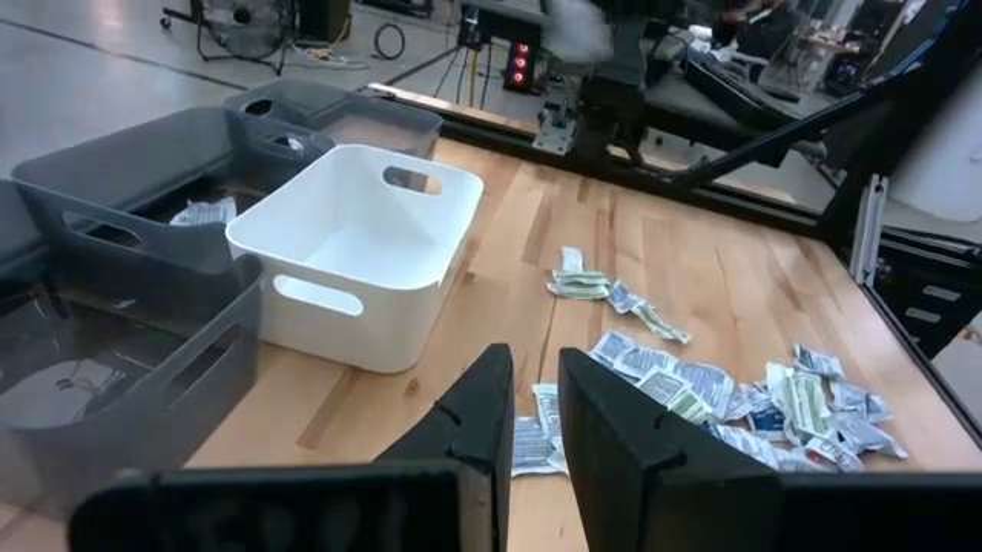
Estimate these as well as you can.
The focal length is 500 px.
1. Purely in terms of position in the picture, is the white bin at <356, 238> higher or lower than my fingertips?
Higher.
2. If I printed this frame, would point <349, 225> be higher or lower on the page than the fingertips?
Higher.
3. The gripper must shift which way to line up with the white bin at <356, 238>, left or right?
Left.
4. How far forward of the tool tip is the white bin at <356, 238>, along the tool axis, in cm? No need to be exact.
37 centimetres.
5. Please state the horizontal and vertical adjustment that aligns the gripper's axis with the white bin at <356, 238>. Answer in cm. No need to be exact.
Left 15 centimetres and down 7 centimetres.
